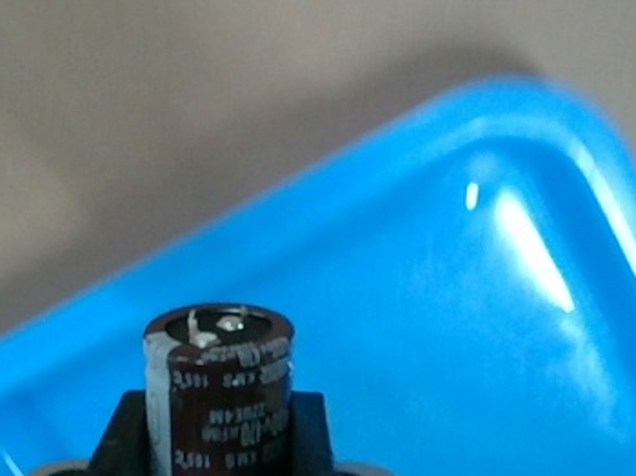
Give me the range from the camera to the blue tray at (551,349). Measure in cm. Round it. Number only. 24
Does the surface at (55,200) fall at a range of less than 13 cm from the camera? no
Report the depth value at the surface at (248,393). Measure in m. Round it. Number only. 0.13
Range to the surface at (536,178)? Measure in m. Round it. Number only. 0.22
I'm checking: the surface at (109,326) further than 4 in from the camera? yes
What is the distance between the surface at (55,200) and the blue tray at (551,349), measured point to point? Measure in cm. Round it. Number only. 17
